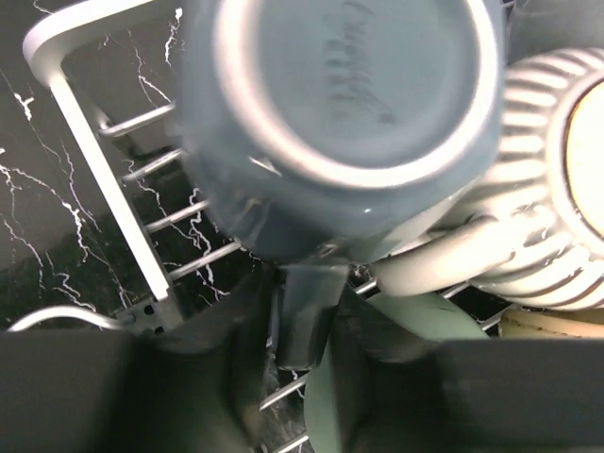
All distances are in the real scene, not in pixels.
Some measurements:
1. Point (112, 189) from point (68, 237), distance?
Straight line: 3.3 inches.
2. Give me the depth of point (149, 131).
It's roughly 8.3 inches from the lens.
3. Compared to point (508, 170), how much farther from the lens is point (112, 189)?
About 1.1 inches further away.
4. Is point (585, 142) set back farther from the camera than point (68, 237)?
no
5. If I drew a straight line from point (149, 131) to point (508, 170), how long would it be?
approx 7.3 inches
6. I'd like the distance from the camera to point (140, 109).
Maybe 8.3 inches.
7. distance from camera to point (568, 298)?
The depth is 4.8 inches.
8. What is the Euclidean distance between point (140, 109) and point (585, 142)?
approx 8.3 inches
